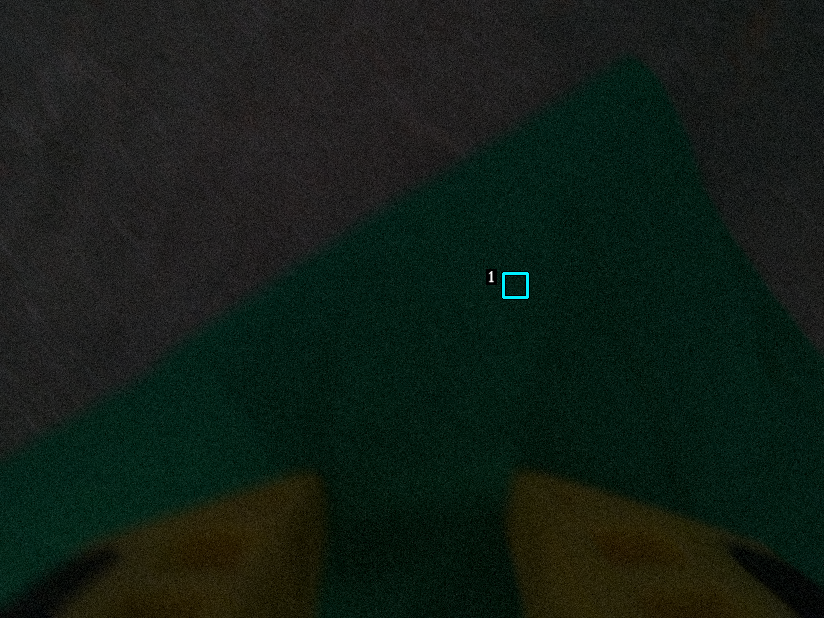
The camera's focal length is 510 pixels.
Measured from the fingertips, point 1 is 4.3 centimetres away.
